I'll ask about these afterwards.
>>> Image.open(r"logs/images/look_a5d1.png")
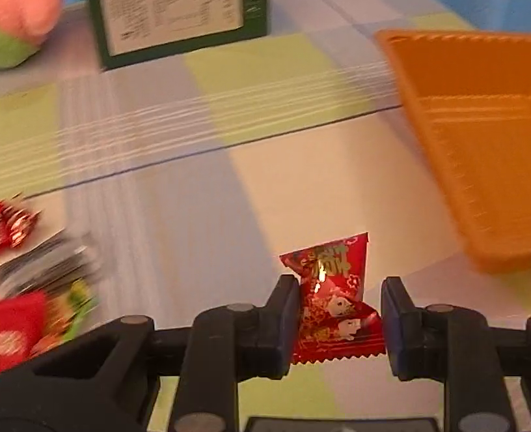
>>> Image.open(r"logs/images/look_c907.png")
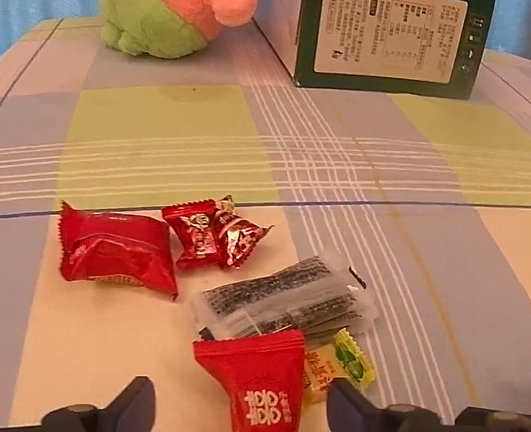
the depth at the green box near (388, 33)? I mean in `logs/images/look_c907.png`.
42.7 centimetres
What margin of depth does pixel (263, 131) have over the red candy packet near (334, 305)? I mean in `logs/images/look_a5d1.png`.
29.3 centimetres
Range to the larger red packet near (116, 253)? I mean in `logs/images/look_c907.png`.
22.7 centimetres
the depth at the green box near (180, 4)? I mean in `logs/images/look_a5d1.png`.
49.0 centimetres
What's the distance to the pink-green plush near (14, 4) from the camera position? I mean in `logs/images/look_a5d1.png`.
46.7 centimetres
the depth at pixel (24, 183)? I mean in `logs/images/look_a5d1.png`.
39.5 centimetres
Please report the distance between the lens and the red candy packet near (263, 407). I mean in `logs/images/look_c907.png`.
17.1 centimetres
